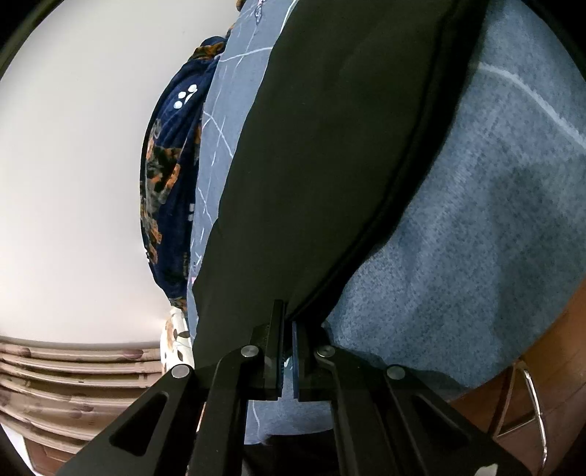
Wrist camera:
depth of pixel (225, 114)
~264 millimeters

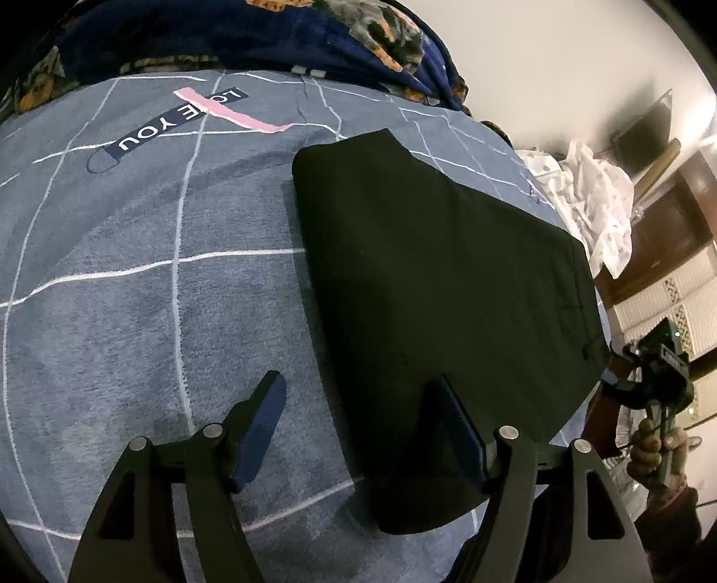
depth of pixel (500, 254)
~211 millimeters

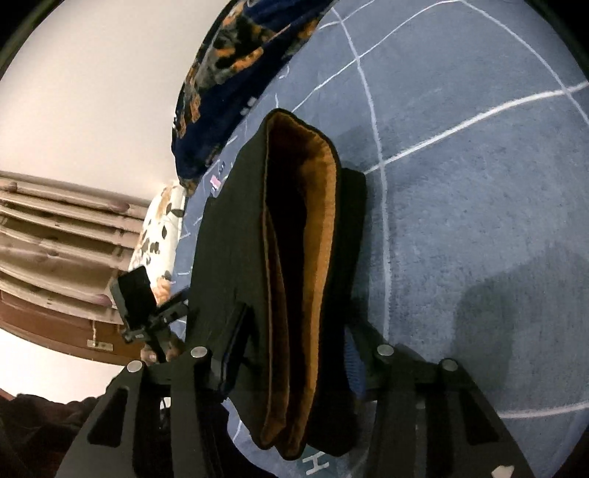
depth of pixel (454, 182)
~78 millimeters

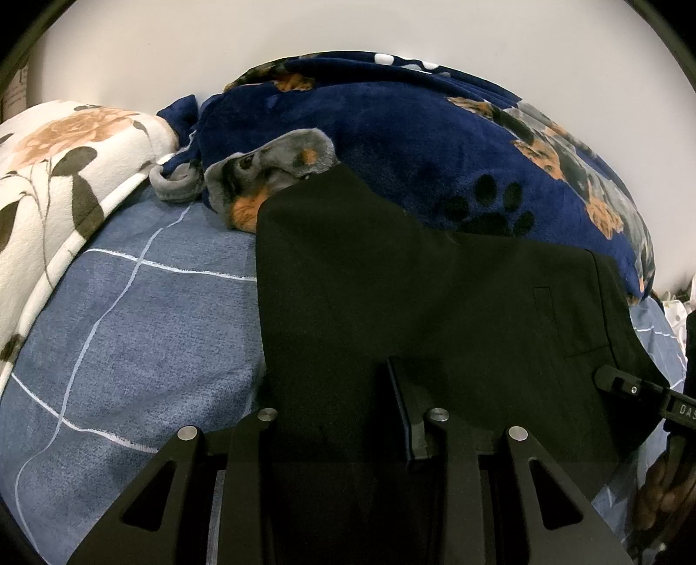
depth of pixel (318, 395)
~103 millimeters

